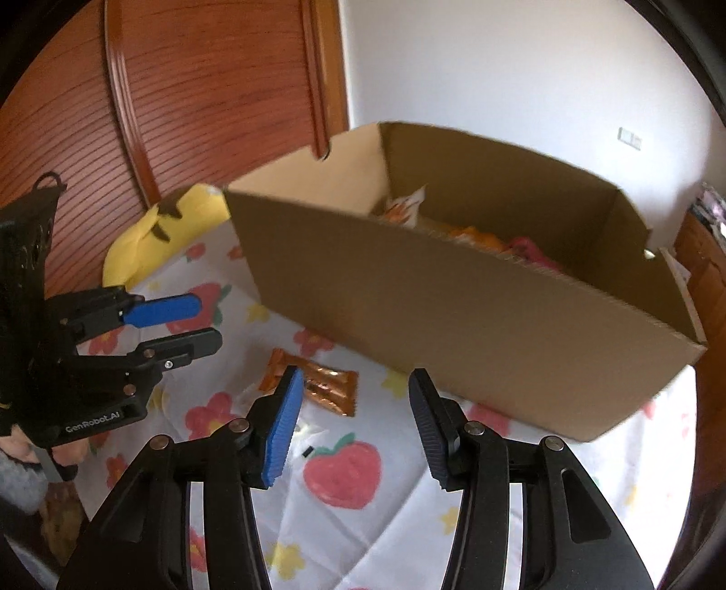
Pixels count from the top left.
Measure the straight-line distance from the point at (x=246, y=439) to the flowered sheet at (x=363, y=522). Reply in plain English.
From the point at (x=246, y=439) to the flowered sheet at (x=363, y=522) it is 10.8 cm.

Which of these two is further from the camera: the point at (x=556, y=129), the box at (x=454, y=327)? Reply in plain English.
In terms of distance to the camera, between the point at (x=556, y=129) and the box at (x=454, y=327) the larger belongs to the point at (x=556, y=129).

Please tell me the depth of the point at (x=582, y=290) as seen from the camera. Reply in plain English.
The estimated depth of the point at (x=582, y=290) from the camera is 7.8 cm.

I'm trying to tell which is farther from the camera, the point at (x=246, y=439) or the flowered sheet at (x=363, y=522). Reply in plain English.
For the point at (x=246, y=439) versus the flowered sheet at (x=363, y=522), the deeper object is the flowered sheet at (x=363, y=522).

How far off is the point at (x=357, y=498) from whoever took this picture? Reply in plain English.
The depth at the point at (x=357, y=498) is 13.5 cm.

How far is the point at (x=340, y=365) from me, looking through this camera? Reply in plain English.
The depth of the point at (x=340, y=365) is 20.4 cm.

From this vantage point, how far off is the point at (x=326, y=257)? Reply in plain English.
The point at (x=326, y=257) appears at a camera distance of 14.7 cm.

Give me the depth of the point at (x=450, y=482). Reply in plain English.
Seen from the camera, the point at (x=450, y=482) lies at a depth of 6.4 cm.

